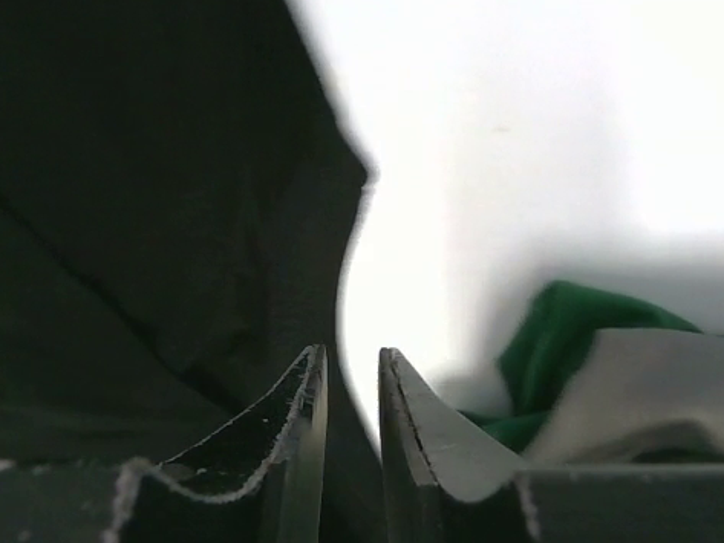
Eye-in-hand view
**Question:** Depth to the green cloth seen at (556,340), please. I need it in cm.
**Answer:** The camera is 22 cm from the green cloth seen at (556,340).

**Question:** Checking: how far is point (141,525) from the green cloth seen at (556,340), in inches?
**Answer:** ~8 in

